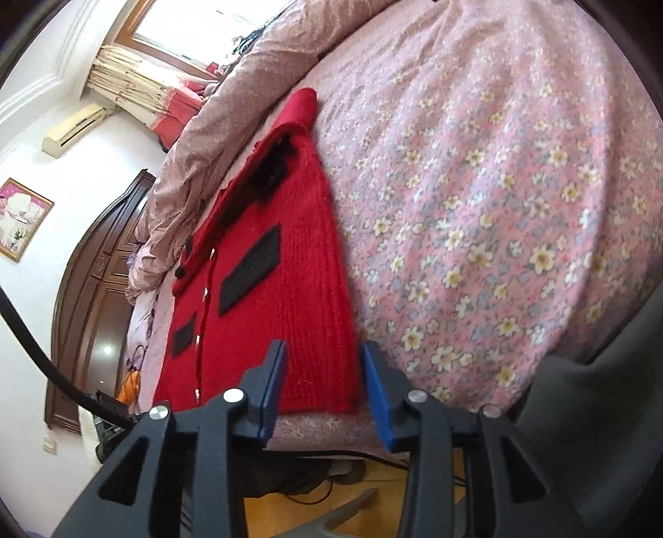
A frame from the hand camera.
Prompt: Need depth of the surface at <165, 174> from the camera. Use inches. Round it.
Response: 25

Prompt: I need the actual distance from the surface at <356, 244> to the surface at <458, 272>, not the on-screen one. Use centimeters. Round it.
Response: 7

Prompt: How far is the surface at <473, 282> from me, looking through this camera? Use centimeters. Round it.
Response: 9

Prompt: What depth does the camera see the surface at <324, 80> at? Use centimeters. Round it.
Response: 33

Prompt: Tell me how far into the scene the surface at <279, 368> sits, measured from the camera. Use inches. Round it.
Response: 4

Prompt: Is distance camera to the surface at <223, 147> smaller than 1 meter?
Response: Yes.

